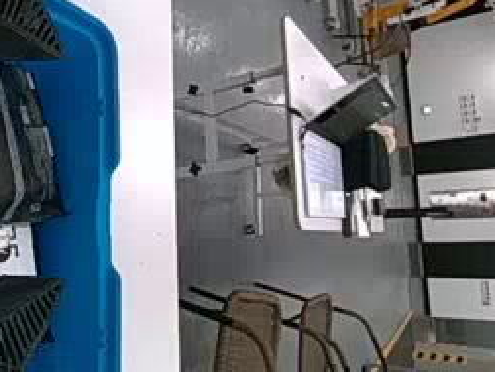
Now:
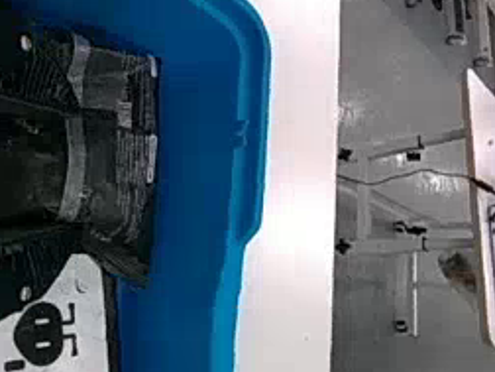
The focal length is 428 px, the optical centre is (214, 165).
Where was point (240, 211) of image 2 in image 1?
[106, 154]
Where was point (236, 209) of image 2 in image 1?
[104, 155]
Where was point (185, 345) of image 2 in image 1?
[81, 237]
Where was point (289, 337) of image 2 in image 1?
[147, 233]
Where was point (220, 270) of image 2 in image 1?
[98, 191]
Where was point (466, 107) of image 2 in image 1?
[283, 47]
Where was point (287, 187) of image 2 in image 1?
[138, 133]
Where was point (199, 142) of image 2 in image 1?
[75, 113]
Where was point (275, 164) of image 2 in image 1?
[128, 117]
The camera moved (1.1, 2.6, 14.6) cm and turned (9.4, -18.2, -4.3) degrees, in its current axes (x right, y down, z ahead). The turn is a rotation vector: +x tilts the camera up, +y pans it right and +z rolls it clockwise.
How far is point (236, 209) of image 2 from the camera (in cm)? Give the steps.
In image 1: (104, 155)
Lens distortion: small
Without the rotation = (104, 155) rotated by (-9.4, 18.2, 4.3) degrees = (241, 222)
Disparity in y = 222 − 209 = 13 px
Pixels from centre = 222 − 165 = 57 px
Depth = (focal length × move down − pixels from centre × move ahead) / disparity = (428 × 2.6 − 57 × 14.6) / 13 = (1112.8 − 832.2) / 13 = 280.6 / 13 = 21.6 cm
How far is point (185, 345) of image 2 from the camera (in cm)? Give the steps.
In image 1: (81, 237)
Lens distortion: small
Without the rotation = (81, 237) rotated by (-9.4, 18.2, 4.3) degrees = (211, 302)
Disparity in y = 302 − 345 = -43 px
Pixels from centre = 302 − 165 = 137 px
Depth = (focal length × move down − pixels from centre × move ahead) / disparity = (428 × 2.6 − 137 × 14.6) / (-43) = (1112.8 − 2000.2) / (-43) = -887.4 / (-43) = 20.6 cm
